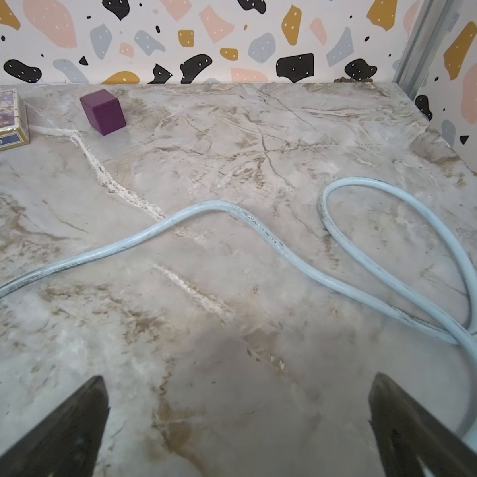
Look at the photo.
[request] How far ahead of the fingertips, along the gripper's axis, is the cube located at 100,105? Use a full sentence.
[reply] The approach-axis offset between the TCP and the cube located at 100,105 is 0.235 m.
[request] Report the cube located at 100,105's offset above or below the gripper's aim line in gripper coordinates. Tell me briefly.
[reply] Shift 0.078 m up.
